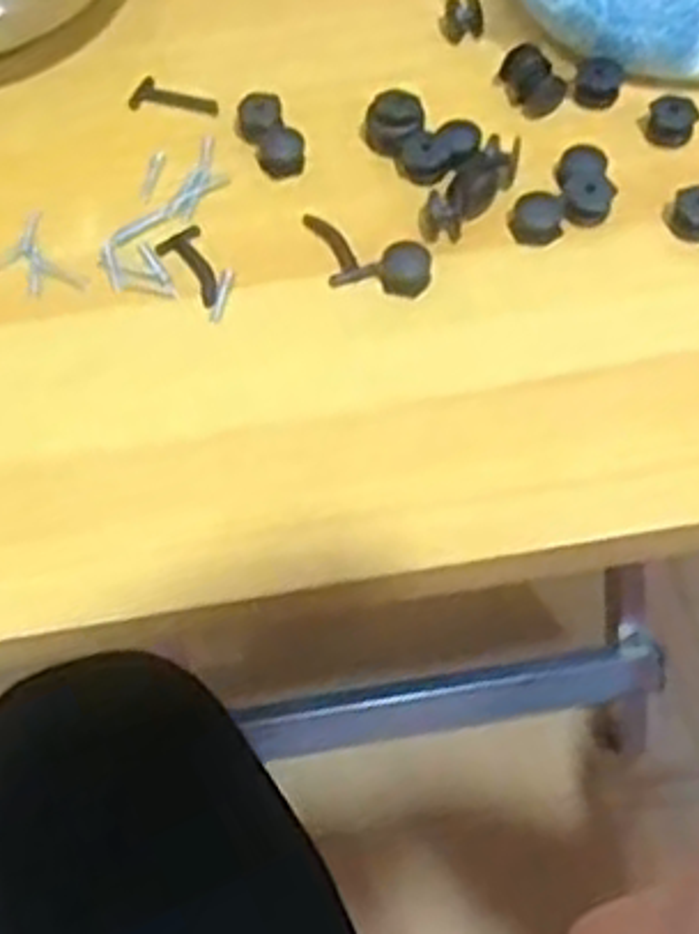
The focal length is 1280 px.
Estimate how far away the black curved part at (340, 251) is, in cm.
35.2
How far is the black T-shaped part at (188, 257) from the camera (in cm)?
35.1
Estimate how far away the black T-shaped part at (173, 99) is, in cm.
39.0
